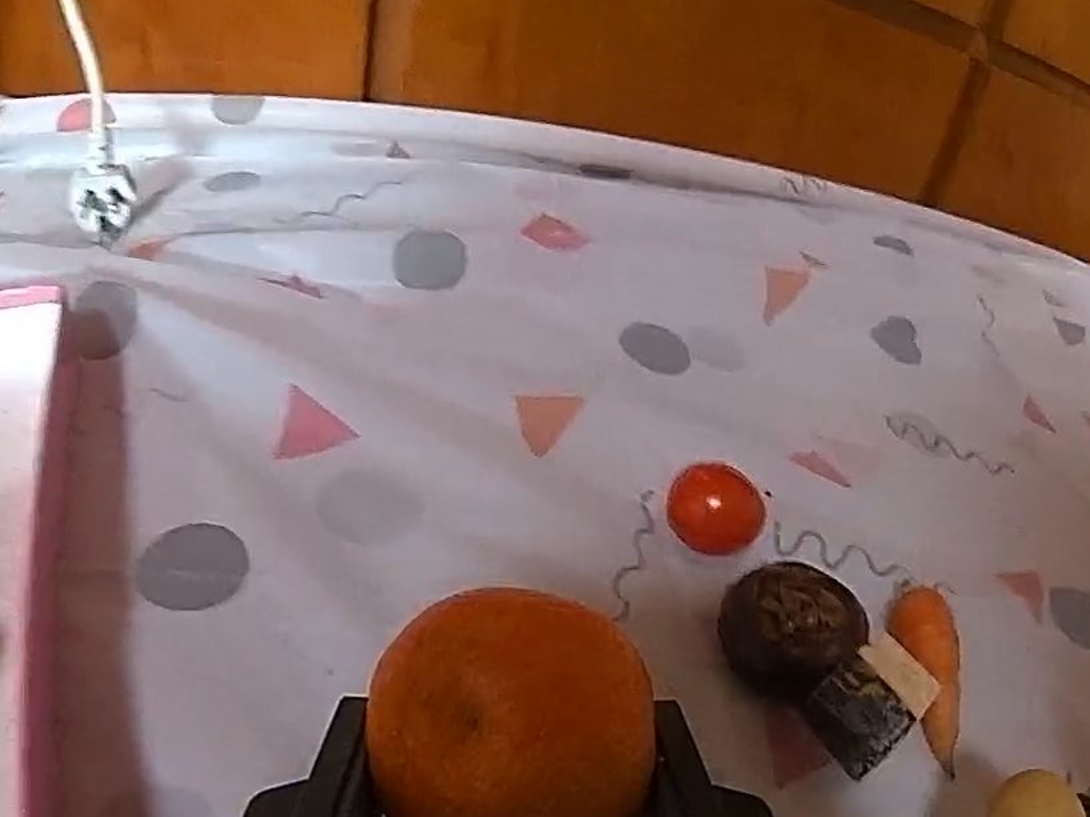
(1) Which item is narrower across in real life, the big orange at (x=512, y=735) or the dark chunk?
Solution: the dark chunk
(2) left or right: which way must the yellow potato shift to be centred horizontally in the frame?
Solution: left
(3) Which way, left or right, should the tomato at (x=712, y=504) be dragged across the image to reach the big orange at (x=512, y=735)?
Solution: left
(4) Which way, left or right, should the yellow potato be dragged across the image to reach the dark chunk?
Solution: left
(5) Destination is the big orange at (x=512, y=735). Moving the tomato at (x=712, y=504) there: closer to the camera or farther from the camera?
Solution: closer
